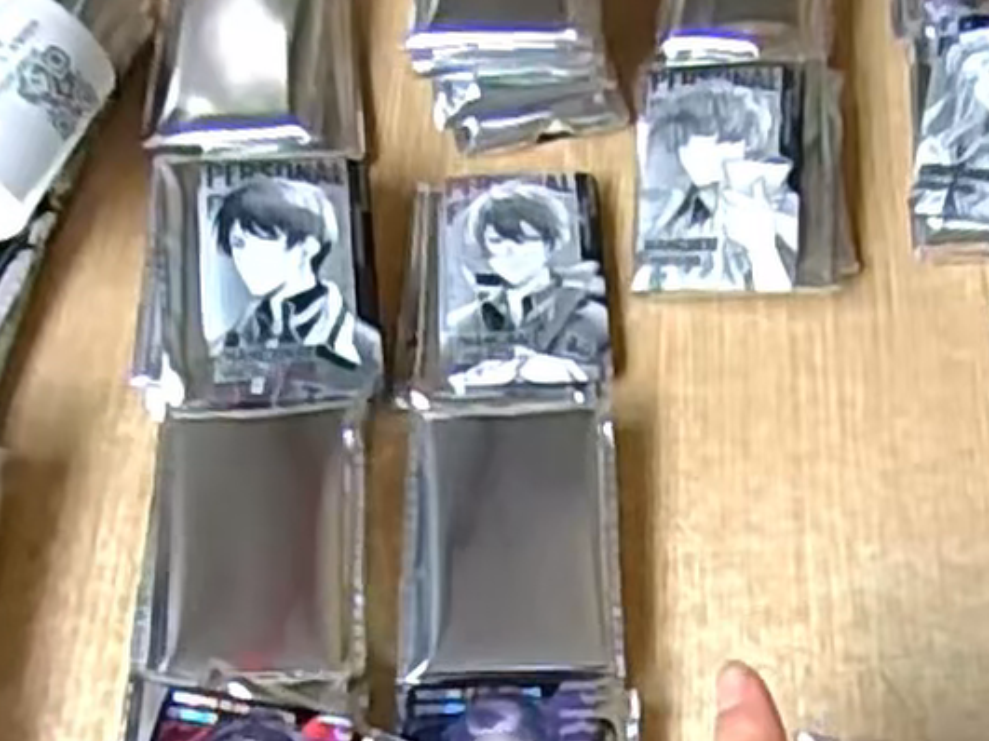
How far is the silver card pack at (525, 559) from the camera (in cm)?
40.7
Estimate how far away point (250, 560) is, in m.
0.39
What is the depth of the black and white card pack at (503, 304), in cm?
45.1
